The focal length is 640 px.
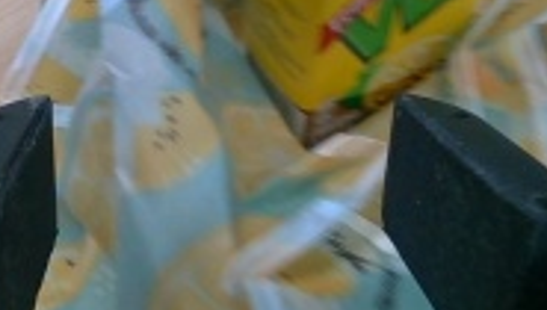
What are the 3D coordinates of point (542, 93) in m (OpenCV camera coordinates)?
(0.086, -0.021, 0.229)

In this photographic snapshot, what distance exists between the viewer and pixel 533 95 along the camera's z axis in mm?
228

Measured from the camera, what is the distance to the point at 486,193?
83mm

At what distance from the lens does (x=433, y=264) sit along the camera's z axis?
0.10 metres

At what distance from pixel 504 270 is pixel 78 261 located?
15.0 centimetres

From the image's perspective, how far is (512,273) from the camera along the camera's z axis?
79 mm

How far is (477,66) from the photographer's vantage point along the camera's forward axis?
0.23 metres

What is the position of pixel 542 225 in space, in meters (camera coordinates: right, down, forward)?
(0.028, 0.007, 0.075)

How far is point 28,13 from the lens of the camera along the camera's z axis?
264 mm

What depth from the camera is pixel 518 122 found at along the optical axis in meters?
0.23

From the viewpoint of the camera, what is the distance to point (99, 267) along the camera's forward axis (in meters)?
0.20

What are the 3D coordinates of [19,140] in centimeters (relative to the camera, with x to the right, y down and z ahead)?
(-3.5, -0.2, 8.3)

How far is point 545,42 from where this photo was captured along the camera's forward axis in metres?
0.23
